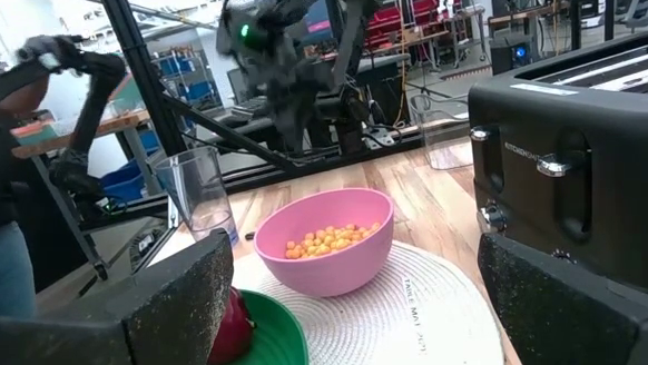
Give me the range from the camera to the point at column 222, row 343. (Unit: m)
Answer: The point at column 222, row 343 sits about 0.313 m away.
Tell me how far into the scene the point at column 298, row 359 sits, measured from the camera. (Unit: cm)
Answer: Around 28.4 cm.
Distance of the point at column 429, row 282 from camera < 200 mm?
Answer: Nope
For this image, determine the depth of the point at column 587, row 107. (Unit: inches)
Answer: Around 9.1 in.
